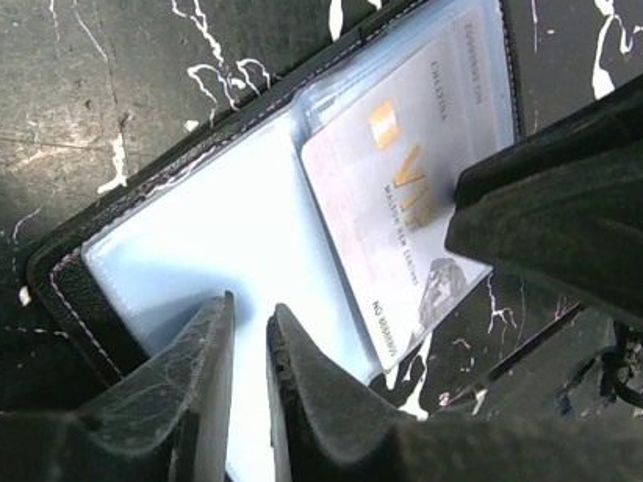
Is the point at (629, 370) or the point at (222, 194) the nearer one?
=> The closer one is the point at (222, 194).
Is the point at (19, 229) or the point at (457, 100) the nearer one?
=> The closer one is the point at (19, 229).
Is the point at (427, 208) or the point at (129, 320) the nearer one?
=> The closer one is the point at (129, 320).
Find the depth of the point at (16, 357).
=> Looks like 12.0 centimeters.
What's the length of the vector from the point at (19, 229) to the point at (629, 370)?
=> Around 36.0 centimeters.
